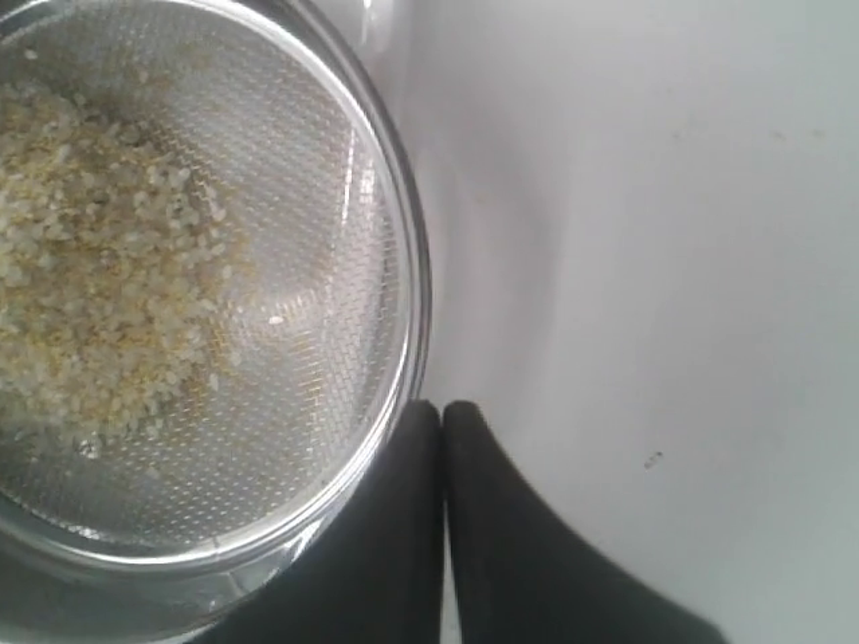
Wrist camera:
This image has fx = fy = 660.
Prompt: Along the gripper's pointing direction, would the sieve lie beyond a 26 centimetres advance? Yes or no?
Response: No.

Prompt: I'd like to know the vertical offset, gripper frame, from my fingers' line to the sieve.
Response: Up by 5.6 centimetres.

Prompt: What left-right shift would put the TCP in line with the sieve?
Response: Left by 5.4 centimetres.

